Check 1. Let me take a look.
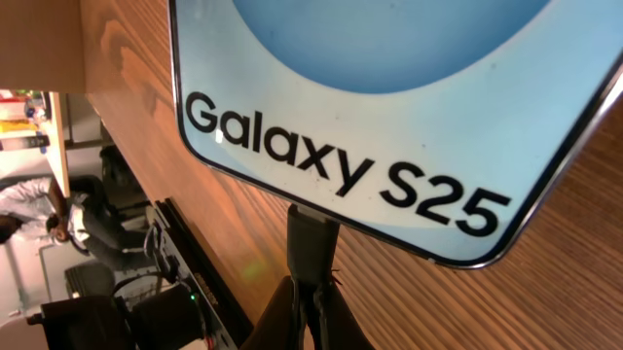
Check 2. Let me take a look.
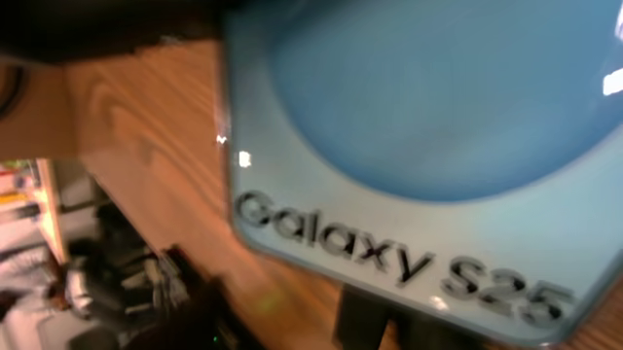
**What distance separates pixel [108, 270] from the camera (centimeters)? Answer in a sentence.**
The camera is separated from pixel [108, 270] by 206.6 cm.

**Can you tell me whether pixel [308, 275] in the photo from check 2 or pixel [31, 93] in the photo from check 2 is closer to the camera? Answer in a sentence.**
When pixel [308, 275] in the photo from check 2 and pixel [31, 93] in the photo from check 2 are compared by distance to the camera, the closer is pixel [308, 275] in the photo from check 2.

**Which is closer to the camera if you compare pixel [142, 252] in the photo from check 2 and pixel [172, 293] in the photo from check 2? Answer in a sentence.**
Looking at pixel [142, 252] in the photo from check 2 and pixel [172, 293] in the photo from check 2, the camera sits closer to pixel [172, 293] in the photo from check 2.

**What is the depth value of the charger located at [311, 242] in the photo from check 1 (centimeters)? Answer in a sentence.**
Judging by eye, the charger located at [311, 242] in the photo from check 1 is 8.1 cm from the camera.

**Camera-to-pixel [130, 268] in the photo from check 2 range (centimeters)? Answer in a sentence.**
Pixel [130, 268] in the photo from check 2 lies at roughly 224.4 cm from the camera.

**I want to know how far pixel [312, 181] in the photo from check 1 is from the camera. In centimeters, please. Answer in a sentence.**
Pixel [312, 181] in the photo from check 1 sits 7.4 cm from the camera.

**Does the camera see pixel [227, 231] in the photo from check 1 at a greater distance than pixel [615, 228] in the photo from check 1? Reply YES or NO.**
YES

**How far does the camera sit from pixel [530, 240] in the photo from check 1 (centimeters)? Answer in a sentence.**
The range from the camera to pixel [530, 240] in the photo from check 1 is 13.6 cm.

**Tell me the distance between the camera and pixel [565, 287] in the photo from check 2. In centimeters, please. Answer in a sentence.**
Judging by eye, pixel [565, 287] in the photo from check 2 is 4.7 cm from the camera.

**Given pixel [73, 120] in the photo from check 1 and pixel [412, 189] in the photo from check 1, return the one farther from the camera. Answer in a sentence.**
Of pixel [73, 120] in the photo from check 1 and pixel [412, 189] in the photo from check 1, the one farther from the camera is pixel [73, 120] in the photo from check 1.

